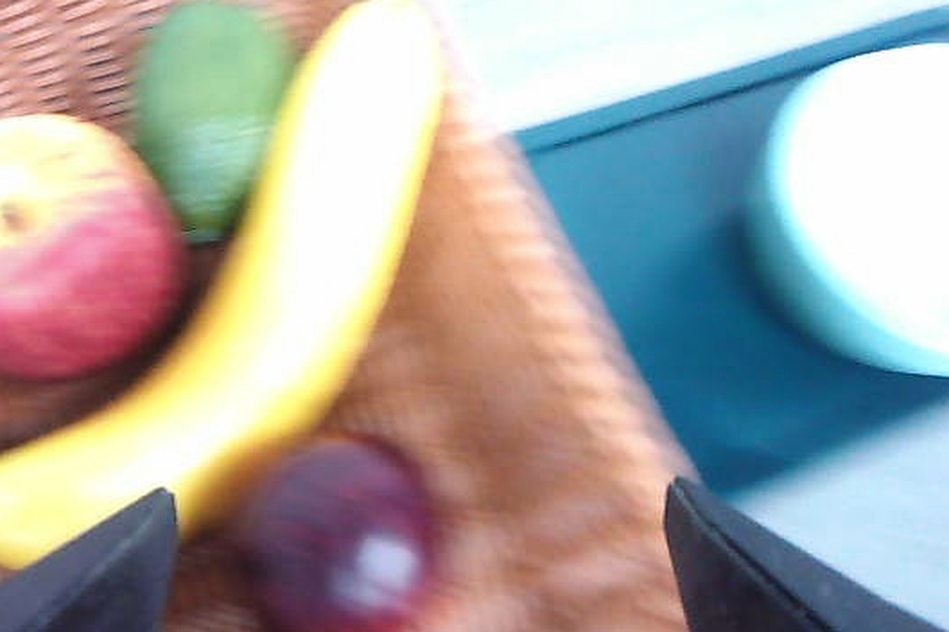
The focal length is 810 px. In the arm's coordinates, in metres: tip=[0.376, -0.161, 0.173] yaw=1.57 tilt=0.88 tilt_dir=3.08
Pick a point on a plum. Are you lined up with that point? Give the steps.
Plum: pixel (341, 548)
Where the gripper would land if it went straight down: (404, 607)
Gap right in the picture: about -0.015 m
Gap up in the picture: about 0.012 m
Picture right, in the arm's axes = (cos(yaw), sin(yaw)) = (cos(1.57), sin(1.57)) = (0.001, 1.000)
Picture up, in the arm's axes = (-sin(yaw), cos(yaw)) = (-1.000, 0.001)
Move = gap right * picture right + gap up * picture up = -0.015 * (0.001, 1.000) + 0.012 * (-1.000, 0.001) = (-0.012, -0.015) m
Target = tip + move = (0.376, -0.161) + (-0.012, -0.015) = (0.364, -0.176) m
Distance to move = sqrt((-0.012)^2 + (-0.015)^2) = 0.019 m
Lined up (within 0.02 m)? 0.019 < 0.02, so yes
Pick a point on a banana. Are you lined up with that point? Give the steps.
Banana: pixel (269, 311)
Where the gripper would land if it went straight down: (404, 607)
Gap right in the picture: about -0.039 m
Gap up in the picture: about 0.079 m
Picture right, in the arm's axes = (cos(yaw), sin(yaw)) = (cos(1.57), sin(1.57)) = (0.001, 1.000)
Picture up, in the arm's axes = (-sin(yaw), cos(yaw)) = (-1.000, 0.001)
Move = gap right * picture right + gap up * picture up = -0.039 * (0.001, 1.000) + 0.079 * (-1.000, 0.001) = (-0.079, -0.039) m
Target = tip + move = (0.376, -0.161) + (-0.079, -0.039) = (0.297, -0.200) m
Distance to move = sqrt((-0.079)^2 + (-0.039)^2) = 0.088 m
Lined up (within 0.02 m)? 0.088 >= 0.02, so no
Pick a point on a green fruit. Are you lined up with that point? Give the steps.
Green fruit: pixel (210, 110)
Where the gripper would land if it went straight down: (404, 607)
Gap right in the picture: about -0.061 m
Gap up in the picture: about 0.141 m
Picture right, in the arm's axes = (cos(yaw), sin(yaw)) = (cos(1.57), sin(1.57)) = (0.001, 1.000)
Picture up, in the arm's axes = (-sin(yaw), cos(yaw)) = (-1.000, 0.001)
Move = gap right * picture right + gap up * picture up = -0.061 * (0.001, 1.000) + 0.141 * (-1.000, 0.001) = (-0.141, -0.061) m
Target = tip + move = (0.376, -0.161) + (-0.141, -0.061) = (0.235, -0.222) m
Distance to move = sqrt((-0.141)^2 + (-0.061)^2) = 0.154 m
Lined up (within 0.02 m)? 0.154 >= 0.02, so no
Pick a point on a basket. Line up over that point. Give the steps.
Basket: pixel (555, 473)
Where the gripper would land if it went straight down: (404, 607)
Gap right in the picture: about 0.044 m
Gap up in the picture: about 0.040 m
Picture right, in the arm's axes = (cos(yaw), sin(yaw)) = (cos(1.57), sin(1.57)) = (0.001, 1.000)
Picture up, in the arm's axes = (-sin(yaw), cos(yaw)) = (-1.000, 0.001)
Move = gap right * picture right + gap up * picture up = 0.044 * (0.001, 1.000) + 0.040 * (-1.000, 0.001) = (-0.040, 0.044) m
Target = tip + move = (0.376, -0.161) + (-0.040, 0.044) = (0.336, -0.117) m
Distance to move = sqrt((-0.040)^2 + 0.044^2) = 0.059 m
Lined up before moving (within 0.02 m)? 0.059 >= 0.02, so no
